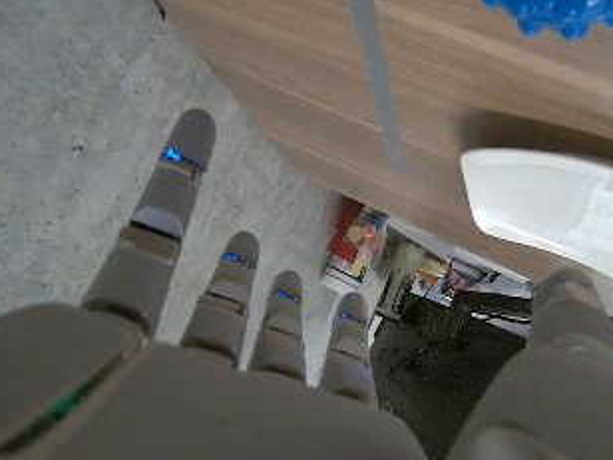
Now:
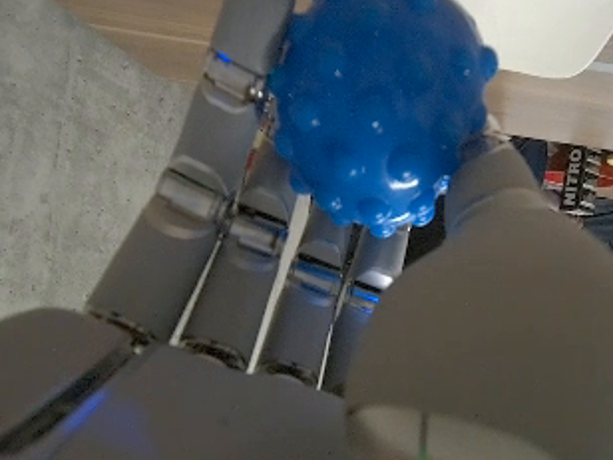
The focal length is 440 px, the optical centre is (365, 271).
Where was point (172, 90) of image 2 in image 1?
[299, 180]
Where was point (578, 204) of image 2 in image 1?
out of view
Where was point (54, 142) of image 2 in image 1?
[207, 211]
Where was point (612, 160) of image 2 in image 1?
out of view
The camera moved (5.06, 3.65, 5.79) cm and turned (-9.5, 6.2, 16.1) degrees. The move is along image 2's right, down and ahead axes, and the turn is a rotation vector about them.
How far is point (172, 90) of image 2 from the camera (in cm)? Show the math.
Match in image 1: (299, 180)
Lens distortion: small, but non-square pixels can throw off triangulation
Depth by eye ~ 72.8 cm
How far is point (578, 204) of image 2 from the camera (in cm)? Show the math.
Match in image 1: out of view, so can't triangulate
Depth by eye ~ 81.3 cm
